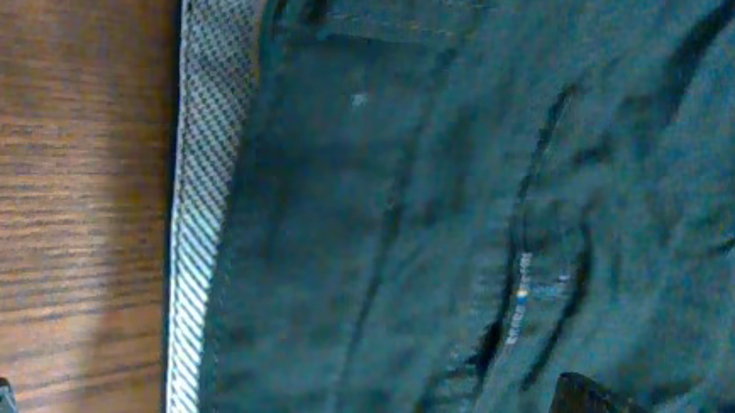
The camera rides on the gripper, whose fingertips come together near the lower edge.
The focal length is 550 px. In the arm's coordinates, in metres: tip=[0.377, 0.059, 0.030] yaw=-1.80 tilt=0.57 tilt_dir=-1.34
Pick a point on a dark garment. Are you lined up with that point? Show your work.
Dark garment: pixel (529, 195)
Spot straight below the gripper: (188, 311)
Error right in the image: about 0.129 m
Error up in the image: about 0.018 m
Image right, in the arm's axes = (cos(yaw), sin(yaw)) = (cos(-1.80), sin(-1.80)) = (-0.227, -0.974)
Image up, in the arm's axes = (-sin(yaw), cos(yaw)) = (0.974, -0.227)
Move = error right * image right + error up * image up = 0.129 * (-0.227, -0.974) + 0.018 * (0.974, -0.227) = (-0.012, -0.130) m
Goal = tip + move = (0.377, 0.059) + (-0.012, -0.130) = (0.365, -0.071) m
Length of the move = sqrt((-0.012)^2 + (-0.130)^2) = 0.131 m
Lined up (within 0.02 m)? 0.131 >= 0.02, so no
